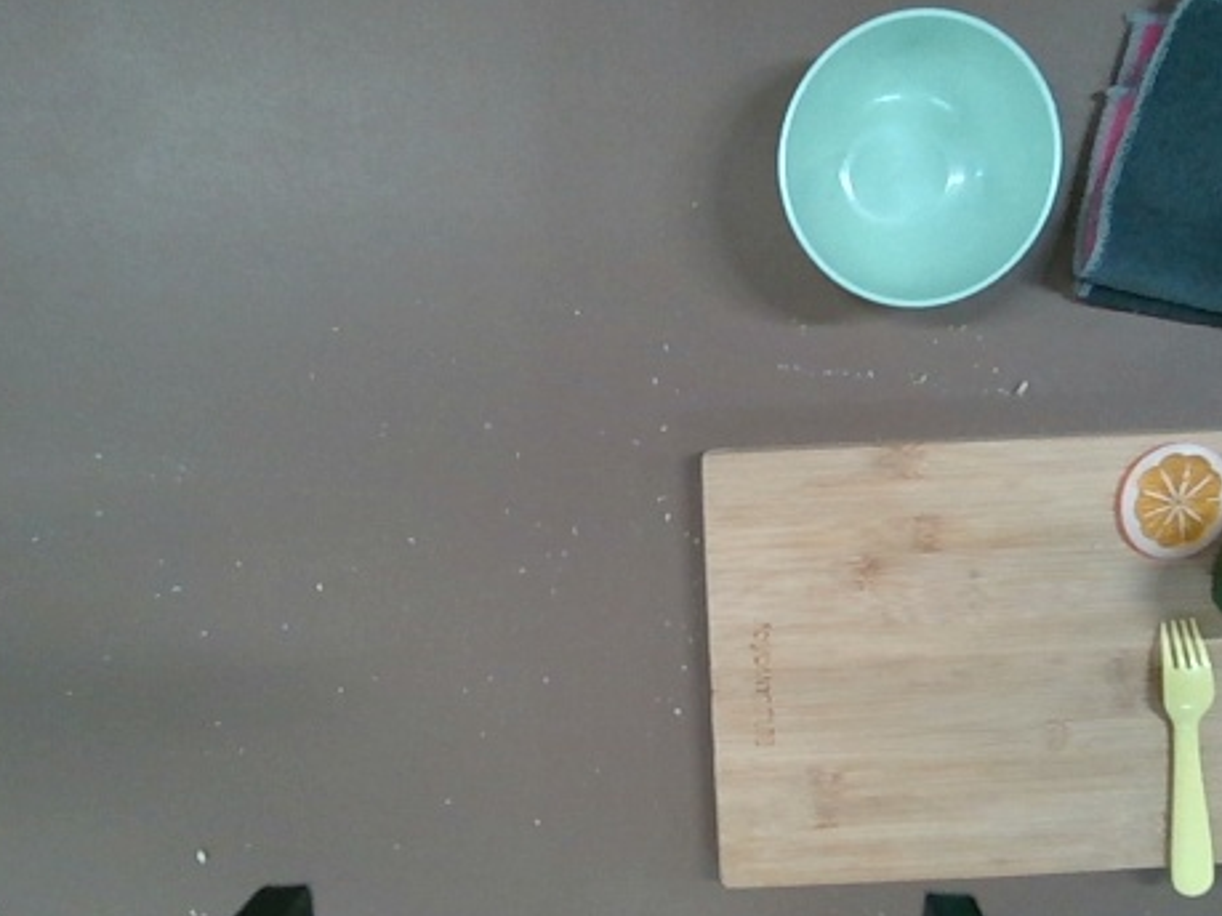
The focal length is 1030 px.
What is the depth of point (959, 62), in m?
0.440
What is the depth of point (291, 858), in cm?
57.0
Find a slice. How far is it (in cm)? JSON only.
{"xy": [1178, 491], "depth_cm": 50.2}
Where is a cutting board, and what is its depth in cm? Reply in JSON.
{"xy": [935, 616], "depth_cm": 52.0}
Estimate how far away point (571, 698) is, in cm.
54.8
